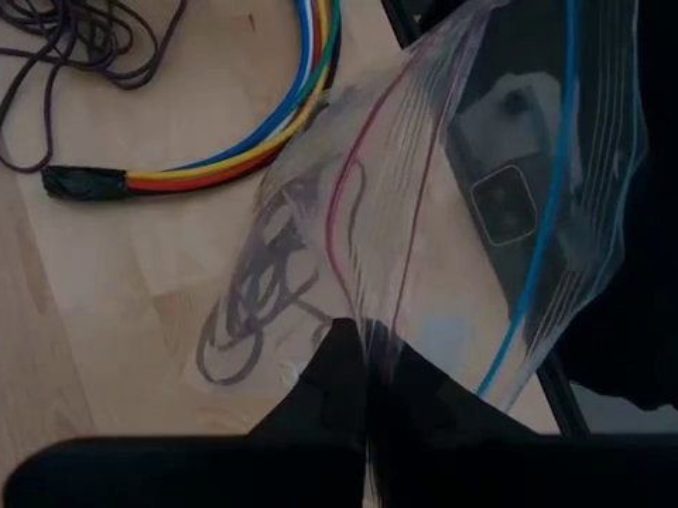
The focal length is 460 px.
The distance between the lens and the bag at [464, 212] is 308mm.
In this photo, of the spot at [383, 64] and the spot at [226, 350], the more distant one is the spot at [383, 64].
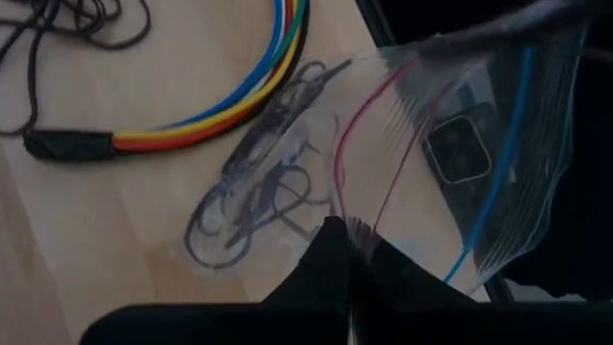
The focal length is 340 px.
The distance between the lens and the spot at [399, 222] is 246mm.
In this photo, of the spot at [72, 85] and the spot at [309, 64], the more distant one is the spot at [309, 64].
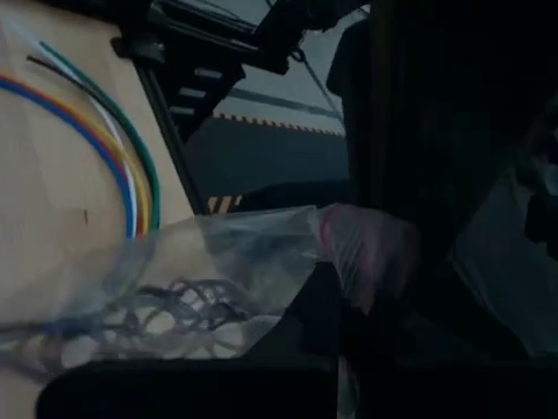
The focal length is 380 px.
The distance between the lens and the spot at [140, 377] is 36mm.
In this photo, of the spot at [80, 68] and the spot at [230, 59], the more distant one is the spot at [230, 59].
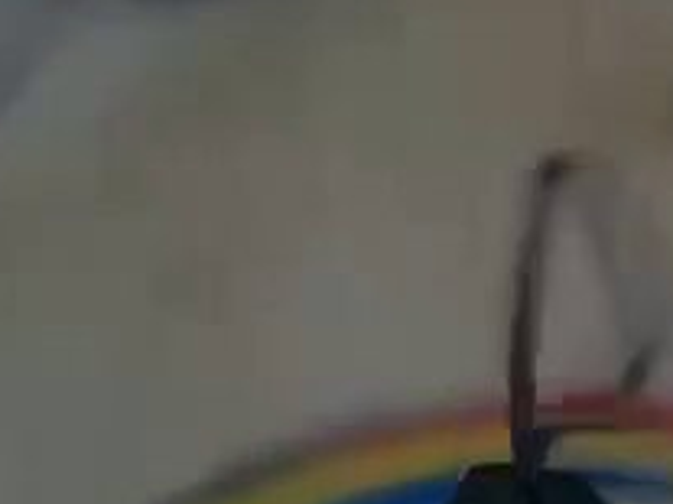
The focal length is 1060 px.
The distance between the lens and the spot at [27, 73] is 205mm.
